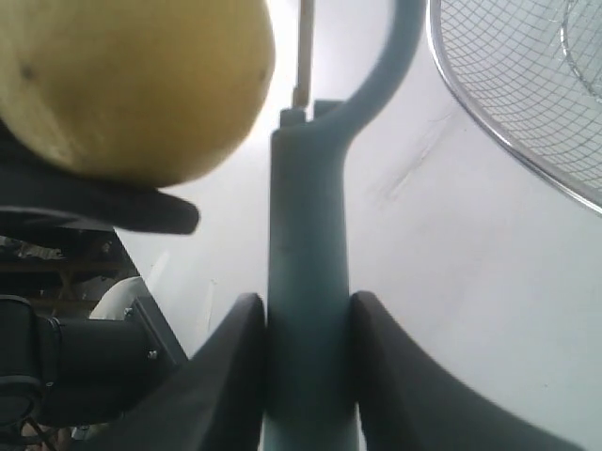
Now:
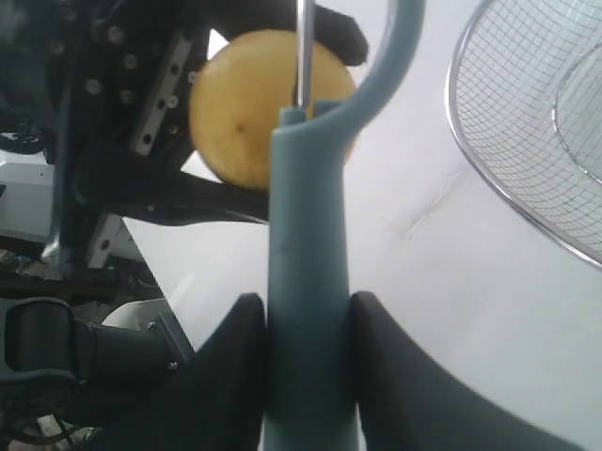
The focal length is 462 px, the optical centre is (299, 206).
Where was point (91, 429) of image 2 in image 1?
[74, 428]
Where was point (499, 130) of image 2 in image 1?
[496, 60]
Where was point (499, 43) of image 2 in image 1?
out of view
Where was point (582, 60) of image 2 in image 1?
out of view
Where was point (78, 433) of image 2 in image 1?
[60, 433]
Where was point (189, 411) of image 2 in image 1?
on the gripper
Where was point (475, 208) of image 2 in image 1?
[470, 158]
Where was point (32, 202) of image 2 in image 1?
hidden
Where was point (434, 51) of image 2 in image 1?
out of view
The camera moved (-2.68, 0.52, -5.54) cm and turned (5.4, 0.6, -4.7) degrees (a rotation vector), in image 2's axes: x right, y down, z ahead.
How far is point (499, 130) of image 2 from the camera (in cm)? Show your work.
Match in image 1: (496, 60)
Lens distortion: small
Corrected for the turn = (496, 60) rotated by (-5.4, -0.6, 4.7) degrees = (495, 123)
Parallax in y = 123 − 130 = -7 px, too small to triangulate
Depth ≈ 34.0 cm
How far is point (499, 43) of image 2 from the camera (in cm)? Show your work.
Match in image 1: out of view, so can't triangulate
Depth ≈ 32.8 cm
